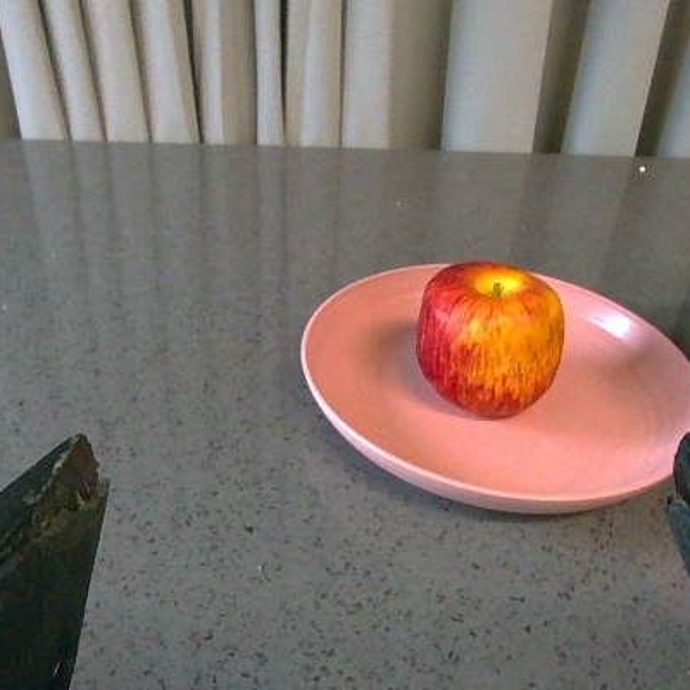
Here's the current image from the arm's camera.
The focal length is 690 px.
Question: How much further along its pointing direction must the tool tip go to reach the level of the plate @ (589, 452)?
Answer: 16.2 centimetres.

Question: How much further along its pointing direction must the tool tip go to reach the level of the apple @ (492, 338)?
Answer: 17.7 centimetres.

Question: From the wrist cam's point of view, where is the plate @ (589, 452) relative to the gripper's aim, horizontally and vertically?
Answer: 12.0 centimetres to the right, then 15.1 centimetres down.

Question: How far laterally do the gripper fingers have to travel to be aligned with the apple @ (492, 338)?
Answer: 7.1 centimetres to the right.

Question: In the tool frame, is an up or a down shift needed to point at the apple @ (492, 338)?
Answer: Down.

